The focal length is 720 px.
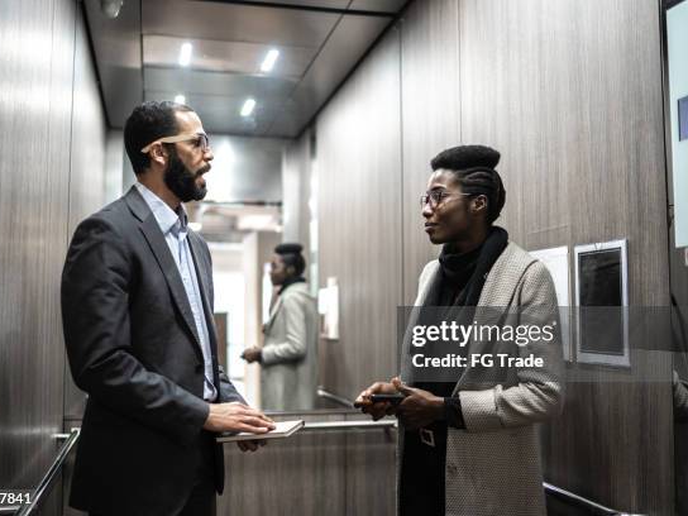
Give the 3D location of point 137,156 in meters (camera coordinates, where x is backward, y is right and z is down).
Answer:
(-2.00, -0.58, -0.29)

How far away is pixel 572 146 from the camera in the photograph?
2.13 m

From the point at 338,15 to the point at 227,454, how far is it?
203cm

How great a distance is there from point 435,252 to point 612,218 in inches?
43.1

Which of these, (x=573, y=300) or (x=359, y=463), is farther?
(x=359, y=463)

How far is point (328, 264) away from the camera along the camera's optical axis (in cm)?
352

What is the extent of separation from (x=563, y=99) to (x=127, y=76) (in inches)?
72.7

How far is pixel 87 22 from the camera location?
9.93 ft

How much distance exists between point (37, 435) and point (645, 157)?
1990 millimetres

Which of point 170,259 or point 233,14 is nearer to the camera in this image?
point 170,259

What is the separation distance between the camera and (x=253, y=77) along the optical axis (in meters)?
3.25

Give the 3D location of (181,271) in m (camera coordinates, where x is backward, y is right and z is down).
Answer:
(-1.91, -0.43, 0.04)

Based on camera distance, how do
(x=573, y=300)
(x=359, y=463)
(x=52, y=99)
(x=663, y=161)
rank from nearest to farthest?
1. (x=663, y=161)
2. (x=573, y=300)
3. (x=52, y=99)
4. (x=359, y=463)

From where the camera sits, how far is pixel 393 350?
3.30 m

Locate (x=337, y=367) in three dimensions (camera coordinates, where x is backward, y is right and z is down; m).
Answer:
(-3.46, -0.03, 0.53)

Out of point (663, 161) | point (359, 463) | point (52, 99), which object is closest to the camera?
point (663, 161)

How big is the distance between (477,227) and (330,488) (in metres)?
1.47

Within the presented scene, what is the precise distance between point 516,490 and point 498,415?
21 cm

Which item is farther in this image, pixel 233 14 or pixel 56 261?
pixel 233 14

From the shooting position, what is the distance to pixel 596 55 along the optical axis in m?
2.04

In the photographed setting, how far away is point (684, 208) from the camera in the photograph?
166 cm

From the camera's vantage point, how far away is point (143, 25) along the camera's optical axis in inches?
118

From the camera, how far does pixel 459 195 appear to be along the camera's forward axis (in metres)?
2.14
